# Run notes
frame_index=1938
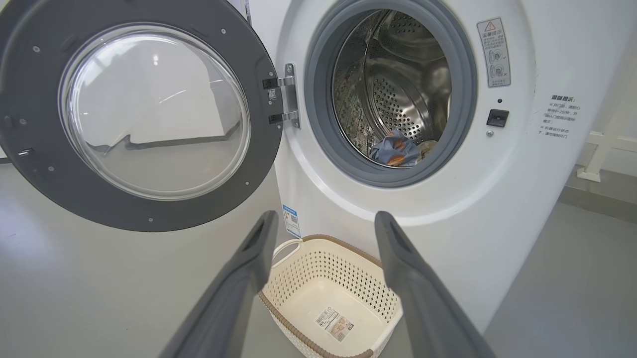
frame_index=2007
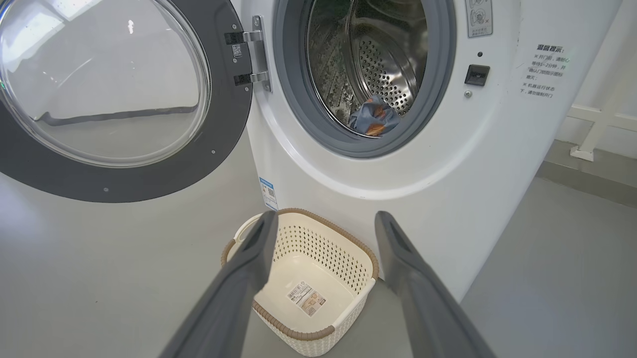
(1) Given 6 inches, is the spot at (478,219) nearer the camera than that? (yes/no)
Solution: no
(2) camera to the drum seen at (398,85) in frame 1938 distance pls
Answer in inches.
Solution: 27.8 inches
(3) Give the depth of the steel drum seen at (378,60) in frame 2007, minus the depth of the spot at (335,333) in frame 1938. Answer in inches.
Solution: 6.2 inches
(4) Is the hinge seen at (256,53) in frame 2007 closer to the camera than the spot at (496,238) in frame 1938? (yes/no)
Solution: no
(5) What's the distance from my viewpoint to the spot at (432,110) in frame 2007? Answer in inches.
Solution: 12.5 inches
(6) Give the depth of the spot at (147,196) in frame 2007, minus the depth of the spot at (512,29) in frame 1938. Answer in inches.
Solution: 7.9 inches
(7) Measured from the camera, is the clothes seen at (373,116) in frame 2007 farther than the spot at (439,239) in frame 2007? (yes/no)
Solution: yes
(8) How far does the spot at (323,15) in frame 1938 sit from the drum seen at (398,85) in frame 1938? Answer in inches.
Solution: 14.8 inches
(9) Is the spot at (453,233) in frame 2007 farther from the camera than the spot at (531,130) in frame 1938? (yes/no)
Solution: yes
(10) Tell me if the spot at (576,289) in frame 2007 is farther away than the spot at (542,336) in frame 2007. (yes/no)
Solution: yes
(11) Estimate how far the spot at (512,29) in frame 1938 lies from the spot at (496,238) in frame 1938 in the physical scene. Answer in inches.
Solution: 10.7 inches
